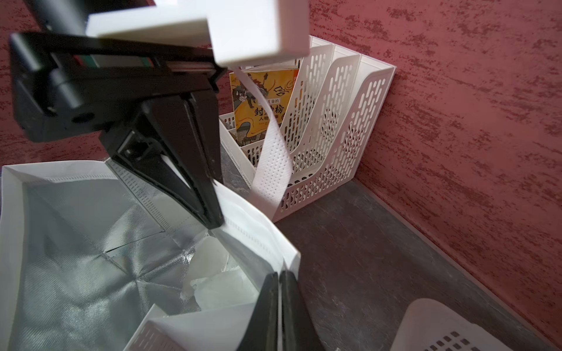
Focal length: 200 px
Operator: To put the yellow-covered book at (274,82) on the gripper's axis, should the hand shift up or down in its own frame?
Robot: up
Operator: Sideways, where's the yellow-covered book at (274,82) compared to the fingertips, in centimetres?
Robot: left 1.2cm
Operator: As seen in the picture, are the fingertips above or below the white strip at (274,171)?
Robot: below
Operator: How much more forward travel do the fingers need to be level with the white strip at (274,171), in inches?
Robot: 2.3in
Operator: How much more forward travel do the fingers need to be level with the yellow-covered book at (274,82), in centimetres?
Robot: 42.1cm
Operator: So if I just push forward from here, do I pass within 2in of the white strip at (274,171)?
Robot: yep
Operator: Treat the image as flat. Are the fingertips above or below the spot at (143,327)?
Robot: above
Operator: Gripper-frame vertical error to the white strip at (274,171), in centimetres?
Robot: up 2.8cm
